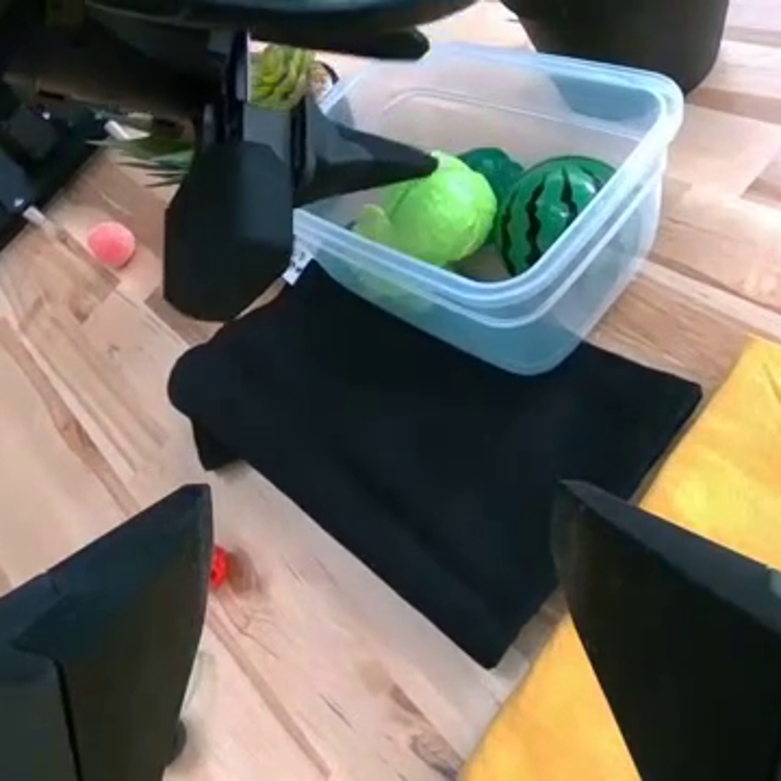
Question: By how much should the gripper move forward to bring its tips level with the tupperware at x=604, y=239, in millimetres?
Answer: 178mm

